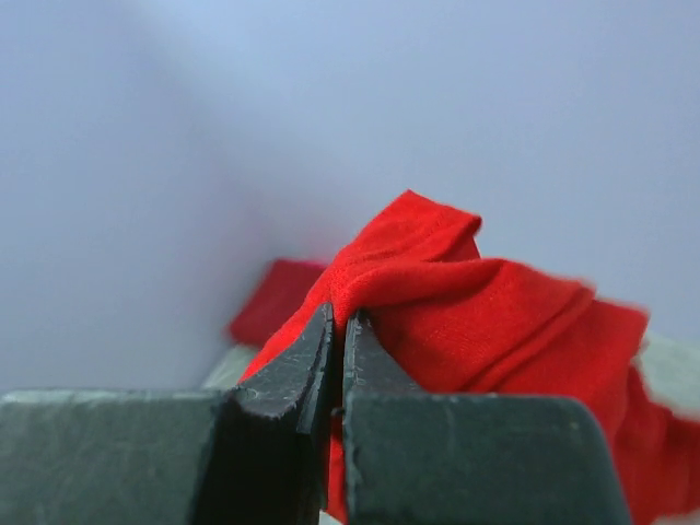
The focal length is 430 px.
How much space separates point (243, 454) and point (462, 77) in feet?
1.888

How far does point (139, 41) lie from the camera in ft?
2.498

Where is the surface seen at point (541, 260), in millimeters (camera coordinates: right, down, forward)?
(296, 1, 691)

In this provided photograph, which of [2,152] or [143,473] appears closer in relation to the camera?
[143,473]

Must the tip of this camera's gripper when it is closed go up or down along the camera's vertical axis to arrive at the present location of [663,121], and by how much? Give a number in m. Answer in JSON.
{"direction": "up", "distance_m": 0.167}

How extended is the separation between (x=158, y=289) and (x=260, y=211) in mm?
305

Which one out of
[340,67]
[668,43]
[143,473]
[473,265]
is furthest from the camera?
[340,67]

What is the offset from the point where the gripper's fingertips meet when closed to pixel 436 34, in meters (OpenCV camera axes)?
(0.100, -0.293, 0.369)

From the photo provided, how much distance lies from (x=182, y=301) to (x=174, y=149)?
0.310 meters

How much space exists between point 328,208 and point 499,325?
30.55 inches

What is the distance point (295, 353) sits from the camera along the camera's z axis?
0.096 m

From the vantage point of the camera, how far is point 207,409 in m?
0.033

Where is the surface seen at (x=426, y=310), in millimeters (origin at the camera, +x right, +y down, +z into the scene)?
(22, 16, 139)

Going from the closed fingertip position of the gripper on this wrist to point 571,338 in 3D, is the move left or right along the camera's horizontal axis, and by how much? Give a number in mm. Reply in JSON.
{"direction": "right", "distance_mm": 78}

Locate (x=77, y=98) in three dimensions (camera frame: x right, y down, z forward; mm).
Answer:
(-461, -264, 696)

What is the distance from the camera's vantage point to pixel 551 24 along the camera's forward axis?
17.60 inches

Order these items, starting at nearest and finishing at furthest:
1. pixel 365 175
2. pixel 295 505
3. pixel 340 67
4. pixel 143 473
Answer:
pixel 143 473 < pixel 295 505 < pixel 340 67 < pixel 365 175

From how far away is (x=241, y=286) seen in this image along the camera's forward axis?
3.358ft

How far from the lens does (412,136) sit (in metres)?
0.648

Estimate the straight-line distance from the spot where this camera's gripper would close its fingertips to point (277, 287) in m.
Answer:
0.825

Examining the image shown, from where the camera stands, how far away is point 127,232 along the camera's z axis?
31.07 inches

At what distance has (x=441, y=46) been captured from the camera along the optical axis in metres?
0.525

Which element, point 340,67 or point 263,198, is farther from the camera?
point 263,198

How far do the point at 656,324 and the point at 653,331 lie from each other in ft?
0.066

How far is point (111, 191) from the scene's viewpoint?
0.756 m

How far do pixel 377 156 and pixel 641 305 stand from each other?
0.472 metres

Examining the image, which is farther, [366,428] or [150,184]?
[150,184]
